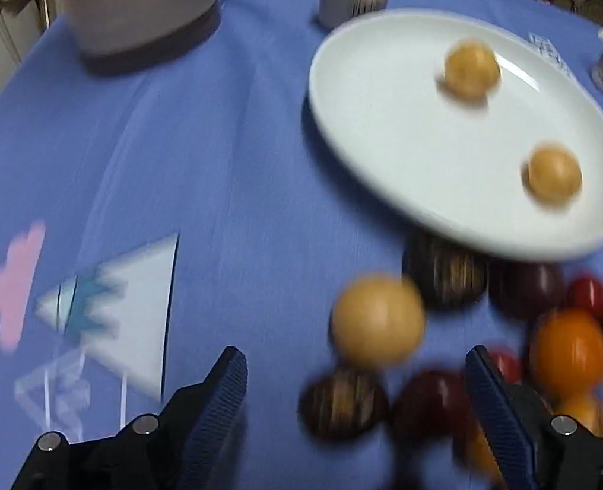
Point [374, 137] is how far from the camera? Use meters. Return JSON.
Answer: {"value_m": 0.234}
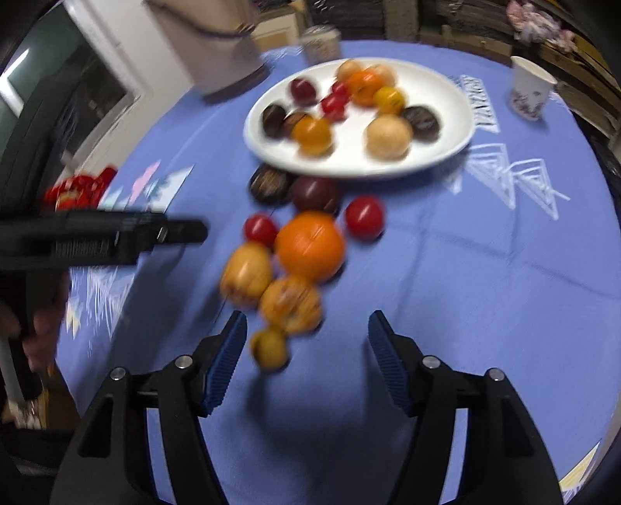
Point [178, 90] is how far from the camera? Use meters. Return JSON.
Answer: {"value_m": 1.015}
